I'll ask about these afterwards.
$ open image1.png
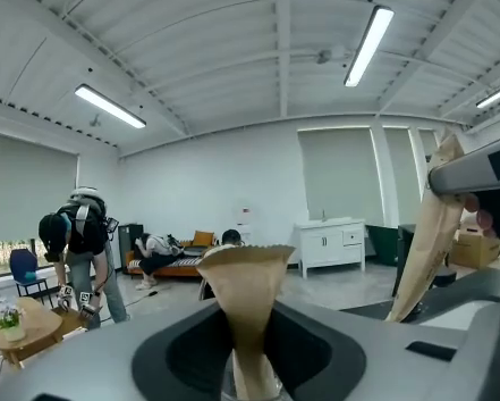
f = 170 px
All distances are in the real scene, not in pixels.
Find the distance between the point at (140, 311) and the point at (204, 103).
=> I'd say 299 centimeters.
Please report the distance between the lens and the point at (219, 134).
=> I'd say 311 centimeters.
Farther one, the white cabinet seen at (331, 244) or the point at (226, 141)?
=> That would be the point at (226, 141).
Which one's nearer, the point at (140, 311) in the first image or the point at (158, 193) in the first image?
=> The point at (140, 311) in the first image.
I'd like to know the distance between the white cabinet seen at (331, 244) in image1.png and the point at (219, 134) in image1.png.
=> approx 269 centimeters
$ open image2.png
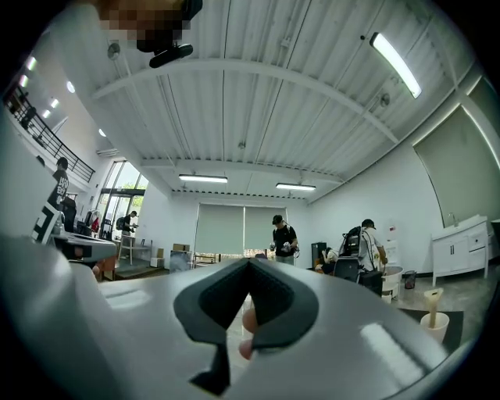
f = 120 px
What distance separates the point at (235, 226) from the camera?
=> The camera is 405 centimeters from the point at (235, 226).
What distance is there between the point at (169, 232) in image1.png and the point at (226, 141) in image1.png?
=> roughly 203 centimeters
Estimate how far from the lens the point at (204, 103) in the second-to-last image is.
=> It's about 249 centimeters away.
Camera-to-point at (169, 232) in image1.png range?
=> Close to 309 centimeters.
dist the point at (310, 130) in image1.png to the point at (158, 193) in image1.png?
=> About 315 centimeters apart.
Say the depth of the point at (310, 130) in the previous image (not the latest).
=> Depth: 294 centimeters.
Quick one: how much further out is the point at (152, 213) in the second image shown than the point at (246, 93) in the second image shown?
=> My estimate is 225 centimeters.
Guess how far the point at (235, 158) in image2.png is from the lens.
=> Roughly 236 centimeters.
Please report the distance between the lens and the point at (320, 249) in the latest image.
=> It's roughly 336 centimeters from the lens.
